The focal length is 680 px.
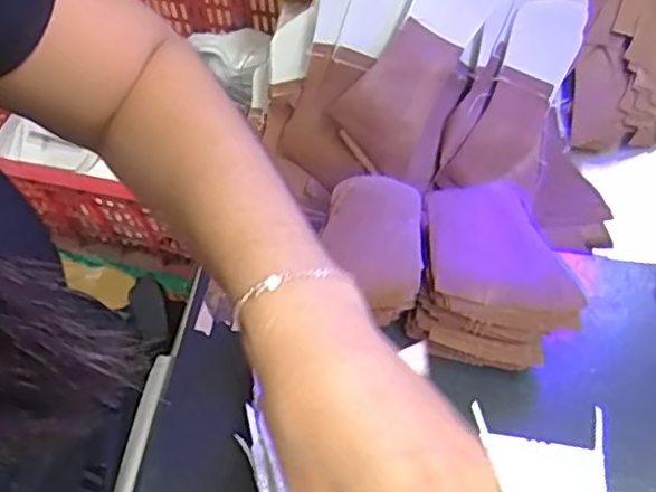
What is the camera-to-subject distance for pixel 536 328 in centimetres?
35.1

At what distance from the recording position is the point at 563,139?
18.65 inches

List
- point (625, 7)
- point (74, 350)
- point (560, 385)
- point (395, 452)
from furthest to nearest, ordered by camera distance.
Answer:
1. point (625, 7)
2. point (560, 385)
3. point (74, 350)
4. point (395, 452)

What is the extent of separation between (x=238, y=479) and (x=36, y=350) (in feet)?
0.53

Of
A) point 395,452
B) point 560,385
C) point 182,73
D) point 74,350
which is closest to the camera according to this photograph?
point 395,452

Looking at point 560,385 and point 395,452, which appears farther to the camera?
point 560,385

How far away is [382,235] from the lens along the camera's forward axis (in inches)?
14.63

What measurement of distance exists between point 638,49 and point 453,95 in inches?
5.86

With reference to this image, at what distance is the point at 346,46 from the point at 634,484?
0.31m

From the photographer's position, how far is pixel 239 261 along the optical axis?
0.26 m

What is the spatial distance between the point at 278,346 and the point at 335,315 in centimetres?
2.5

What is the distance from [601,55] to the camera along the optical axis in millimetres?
485

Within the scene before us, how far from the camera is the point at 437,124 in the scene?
44.8 centimetres

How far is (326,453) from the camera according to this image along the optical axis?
0.22 m

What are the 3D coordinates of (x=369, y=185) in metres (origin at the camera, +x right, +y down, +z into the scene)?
(0.024, -0.035, 0.387)

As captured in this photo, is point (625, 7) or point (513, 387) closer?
point (513, 387)

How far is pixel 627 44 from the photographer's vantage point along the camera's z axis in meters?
0.49

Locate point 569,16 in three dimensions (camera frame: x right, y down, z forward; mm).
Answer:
(155, -148, 437)

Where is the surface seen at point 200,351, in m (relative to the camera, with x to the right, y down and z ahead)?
(-0.075, 0.062, 0.401)

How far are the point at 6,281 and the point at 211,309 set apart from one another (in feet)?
0.67

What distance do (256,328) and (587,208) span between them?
28.1 cm

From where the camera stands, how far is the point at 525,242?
0.37 meters

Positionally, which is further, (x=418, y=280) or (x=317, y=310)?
(x=418, y=280)
